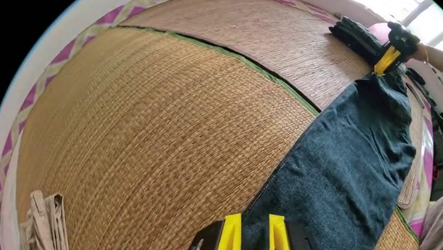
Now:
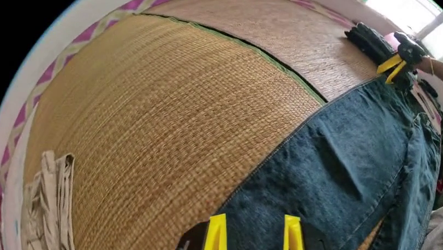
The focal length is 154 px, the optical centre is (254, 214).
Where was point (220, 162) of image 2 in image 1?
[214, 196]
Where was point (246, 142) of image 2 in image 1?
[240, 170]
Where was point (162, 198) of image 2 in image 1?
[159, 239]
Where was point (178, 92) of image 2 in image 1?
[160, 116]
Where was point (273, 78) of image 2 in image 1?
[261, 90]
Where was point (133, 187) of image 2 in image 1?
[128, 230]
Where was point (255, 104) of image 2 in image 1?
[245, 124]
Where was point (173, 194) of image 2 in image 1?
[170, 235]
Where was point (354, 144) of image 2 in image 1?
[352, 155]
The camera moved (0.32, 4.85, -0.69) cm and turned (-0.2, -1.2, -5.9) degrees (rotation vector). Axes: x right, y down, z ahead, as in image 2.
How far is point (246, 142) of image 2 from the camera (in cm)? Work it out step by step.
In image 1: (240, 170)
Lens distortion: too large to triangulate
Depth by eye: about 23.8 cm
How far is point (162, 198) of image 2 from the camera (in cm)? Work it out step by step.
In image 1: (159, 239)
Lens distortion: too large to triangulate
Depth by eye: about 21.8 cm
